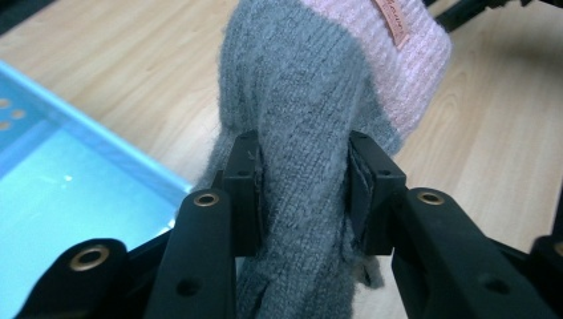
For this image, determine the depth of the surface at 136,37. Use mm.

about 346 mm

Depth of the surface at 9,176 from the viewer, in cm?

about 26.4 cm

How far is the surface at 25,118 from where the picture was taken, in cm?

about 27.2 cm

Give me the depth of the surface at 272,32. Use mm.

about 89 mm

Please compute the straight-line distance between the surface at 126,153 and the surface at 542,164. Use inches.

about 14.3 in

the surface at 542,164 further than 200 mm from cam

yes

